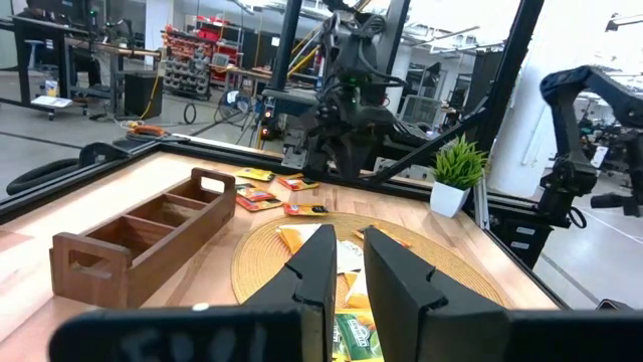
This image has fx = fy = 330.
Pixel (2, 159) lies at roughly 2.01 meters from the camera.
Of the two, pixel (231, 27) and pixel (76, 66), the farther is pixel (231, 27).
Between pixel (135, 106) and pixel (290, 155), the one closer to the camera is pixel (290, 155).
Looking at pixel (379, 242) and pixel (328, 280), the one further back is pixel (379, 242).
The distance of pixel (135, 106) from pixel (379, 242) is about 3.46 meters.
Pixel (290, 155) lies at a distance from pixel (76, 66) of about 3.18 meters.
